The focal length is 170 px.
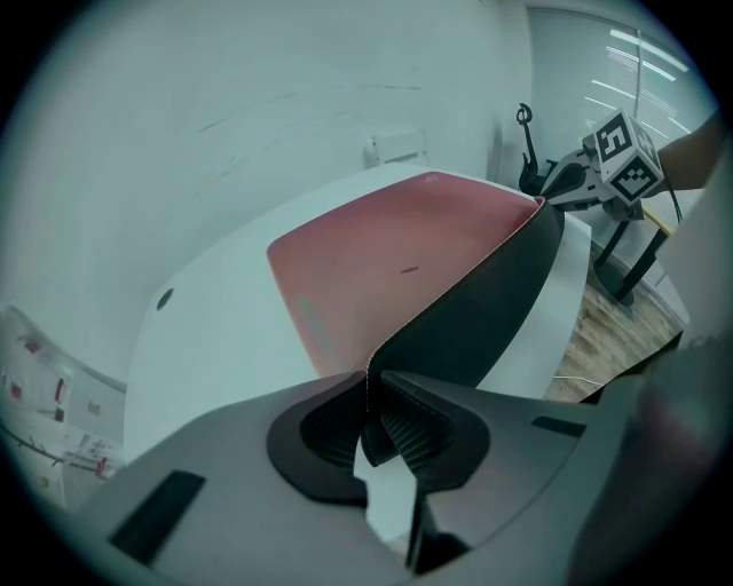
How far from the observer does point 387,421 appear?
94 mm

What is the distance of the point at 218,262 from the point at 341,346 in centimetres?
34.9

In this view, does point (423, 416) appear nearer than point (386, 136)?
Yes

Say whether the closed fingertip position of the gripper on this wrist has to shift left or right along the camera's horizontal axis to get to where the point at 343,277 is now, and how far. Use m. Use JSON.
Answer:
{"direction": "left", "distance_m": 0.037}

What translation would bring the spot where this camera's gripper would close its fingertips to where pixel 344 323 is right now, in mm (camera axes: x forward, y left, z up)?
(40, 31, 24)

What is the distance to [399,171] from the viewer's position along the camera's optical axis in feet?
1.426

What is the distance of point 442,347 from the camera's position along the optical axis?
0.395 feet

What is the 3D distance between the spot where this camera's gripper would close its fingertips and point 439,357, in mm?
44

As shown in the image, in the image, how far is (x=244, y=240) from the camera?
0.323 m

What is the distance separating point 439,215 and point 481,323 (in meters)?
0.176

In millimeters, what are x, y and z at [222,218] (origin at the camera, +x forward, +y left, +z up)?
(436, 476, 235)

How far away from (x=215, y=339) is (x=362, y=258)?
0.210 meters

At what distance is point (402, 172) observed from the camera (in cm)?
42.2

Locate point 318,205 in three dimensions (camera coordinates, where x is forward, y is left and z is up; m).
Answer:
(0.353, 0.113, 0.189)

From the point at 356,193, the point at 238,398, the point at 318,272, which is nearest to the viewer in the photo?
the point at 238,398

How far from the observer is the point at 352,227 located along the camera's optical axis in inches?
9.91

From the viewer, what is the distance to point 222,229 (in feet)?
1.484

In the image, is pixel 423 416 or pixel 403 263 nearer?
pixel 423 416

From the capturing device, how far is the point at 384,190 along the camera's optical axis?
1.083 ft

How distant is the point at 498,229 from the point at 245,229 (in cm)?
51.8

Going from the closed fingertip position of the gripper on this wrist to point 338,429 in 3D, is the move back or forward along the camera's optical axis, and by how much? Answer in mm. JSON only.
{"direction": "back", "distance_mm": 38}

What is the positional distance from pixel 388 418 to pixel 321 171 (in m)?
0.739

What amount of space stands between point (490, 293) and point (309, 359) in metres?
0.165

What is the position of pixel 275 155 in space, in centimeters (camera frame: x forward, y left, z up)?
(43.8, 30.9, 44.4)

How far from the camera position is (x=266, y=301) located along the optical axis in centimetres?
19.1

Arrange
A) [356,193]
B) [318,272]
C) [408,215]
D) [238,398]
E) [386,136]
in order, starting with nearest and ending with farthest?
[238,398] < [318,272] < [408,215] < [356,193] < [386,136]
